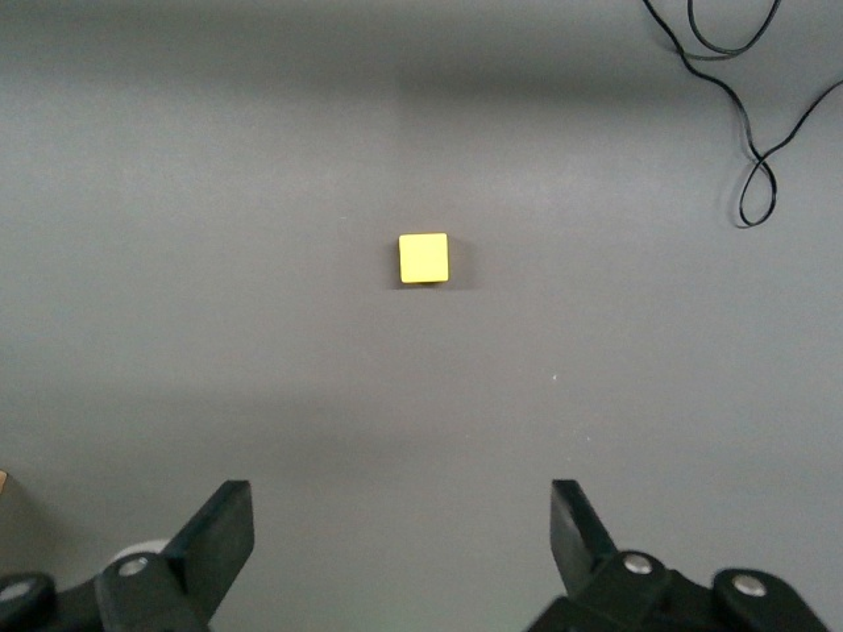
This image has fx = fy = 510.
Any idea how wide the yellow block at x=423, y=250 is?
0.05 metres
